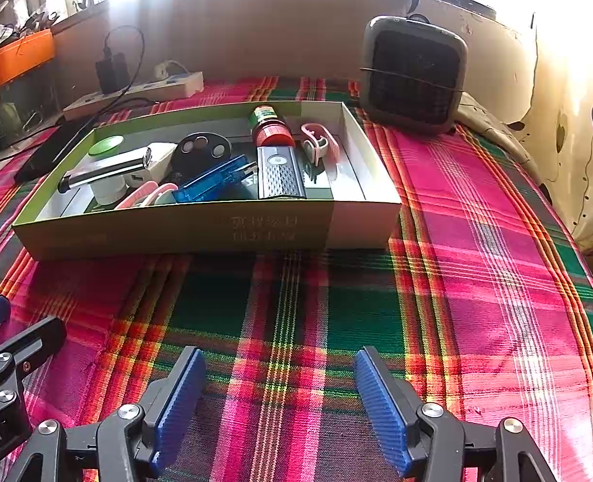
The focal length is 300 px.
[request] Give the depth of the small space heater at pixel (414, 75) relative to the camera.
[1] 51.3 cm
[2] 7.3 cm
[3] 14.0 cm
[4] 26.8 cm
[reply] 4
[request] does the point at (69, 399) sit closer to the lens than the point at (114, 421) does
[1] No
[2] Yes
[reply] 1
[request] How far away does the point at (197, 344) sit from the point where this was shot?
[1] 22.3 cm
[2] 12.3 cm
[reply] 2
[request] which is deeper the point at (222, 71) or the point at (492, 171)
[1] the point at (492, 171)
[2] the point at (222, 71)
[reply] 2
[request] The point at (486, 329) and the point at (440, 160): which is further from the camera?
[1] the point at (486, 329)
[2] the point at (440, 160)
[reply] 2
